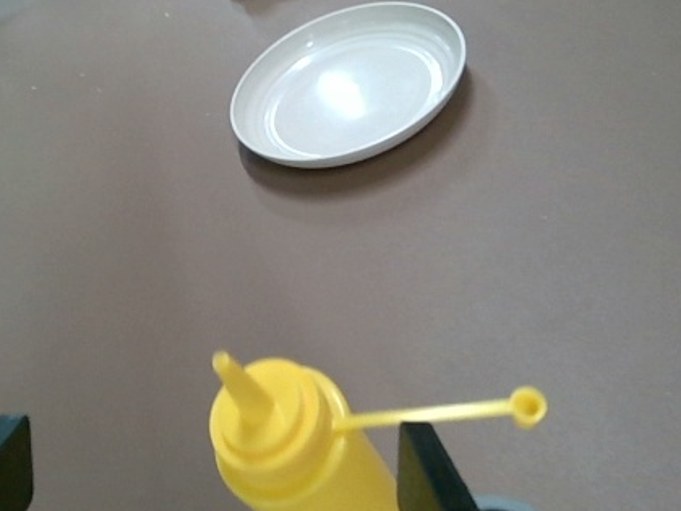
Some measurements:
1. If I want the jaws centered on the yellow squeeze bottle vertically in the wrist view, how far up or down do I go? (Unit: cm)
down: 2.7 centimetres
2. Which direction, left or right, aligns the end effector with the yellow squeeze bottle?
right
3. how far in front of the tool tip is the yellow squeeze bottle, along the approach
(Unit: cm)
~2.2 centimetres
